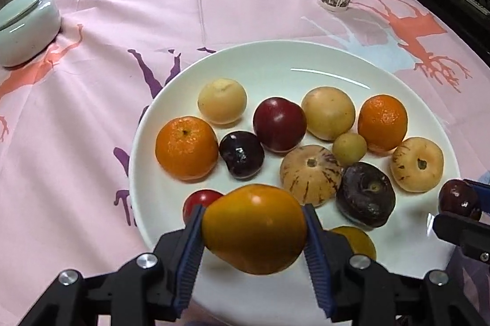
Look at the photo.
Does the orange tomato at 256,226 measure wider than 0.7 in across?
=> Yes
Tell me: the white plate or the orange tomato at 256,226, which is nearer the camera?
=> The orange tomato
